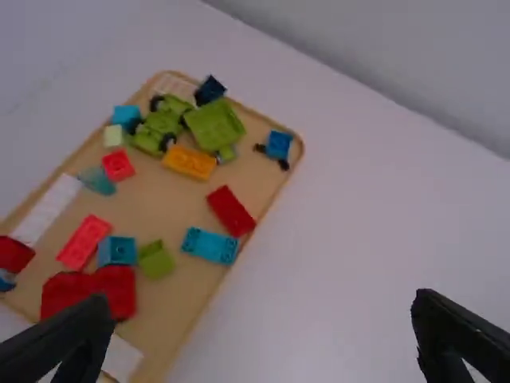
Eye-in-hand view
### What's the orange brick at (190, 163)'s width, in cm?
approx. 3.7 centimeters

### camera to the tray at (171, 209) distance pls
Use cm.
approx. 40.5 centimeters

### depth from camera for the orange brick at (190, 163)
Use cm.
approx. 41.5 centimeters

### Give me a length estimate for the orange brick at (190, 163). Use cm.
approx. 6.7 centimeters

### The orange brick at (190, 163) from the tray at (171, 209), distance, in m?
approx. 0.066 meters

